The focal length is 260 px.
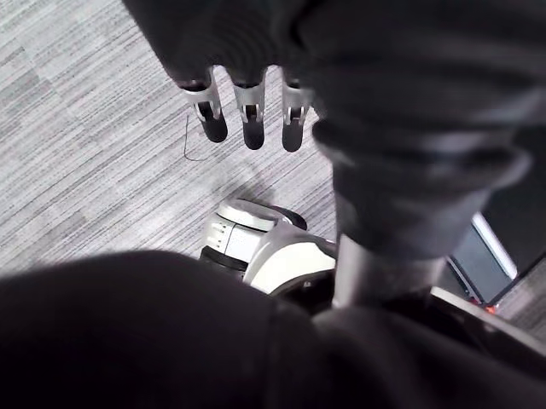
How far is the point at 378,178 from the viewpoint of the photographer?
0.219 ft

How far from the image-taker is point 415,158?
6.1 cm

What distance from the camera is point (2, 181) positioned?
540 mm

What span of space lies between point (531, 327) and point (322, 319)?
903 mm

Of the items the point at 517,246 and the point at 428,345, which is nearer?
the point at 428,345

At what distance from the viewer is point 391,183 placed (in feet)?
0.217

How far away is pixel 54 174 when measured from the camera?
1.803ft

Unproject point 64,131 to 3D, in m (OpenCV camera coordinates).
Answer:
(-0.462, -0.171, 0.550)

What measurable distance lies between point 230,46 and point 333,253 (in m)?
0.163

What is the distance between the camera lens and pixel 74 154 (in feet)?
1.813

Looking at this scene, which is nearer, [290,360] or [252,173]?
[290,360]

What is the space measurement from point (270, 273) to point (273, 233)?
0.508ft

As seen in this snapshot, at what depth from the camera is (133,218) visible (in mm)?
566

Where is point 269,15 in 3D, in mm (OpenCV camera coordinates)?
(-3, -47, 62)

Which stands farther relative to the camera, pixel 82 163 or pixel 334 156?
pixel 82 163

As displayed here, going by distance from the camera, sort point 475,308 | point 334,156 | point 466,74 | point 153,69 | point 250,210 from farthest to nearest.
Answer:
point 153,69
point 250,210
point 475,308
point 334,156
point 466,74

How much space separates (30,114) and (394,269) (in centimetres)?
76.4

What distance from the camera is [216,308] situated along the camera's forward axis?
0.202ft

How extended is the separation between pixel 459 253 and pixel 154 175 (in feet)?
2.173

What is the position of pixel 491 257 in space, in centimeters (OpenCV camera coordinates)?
(42.8, 9.4, 52.5)

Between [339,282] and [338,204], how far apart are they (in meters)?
0.034

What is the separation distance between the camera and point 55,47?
0.544 meters

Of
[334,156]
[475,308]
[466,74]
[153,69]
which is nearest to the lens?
[466,74]
